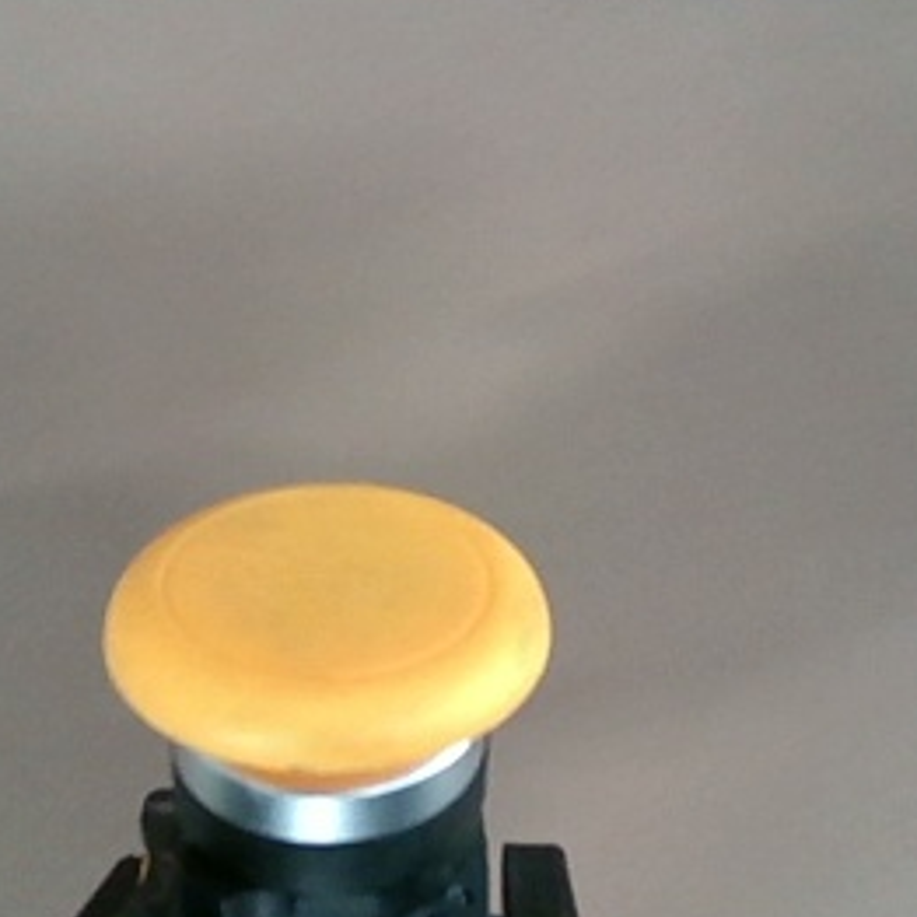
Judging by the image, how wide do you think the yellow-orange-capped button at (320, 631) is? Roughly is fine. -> I'd estimate 4 cm.
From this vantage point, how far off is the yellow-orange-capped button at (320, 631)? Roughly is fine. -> 12 cm.
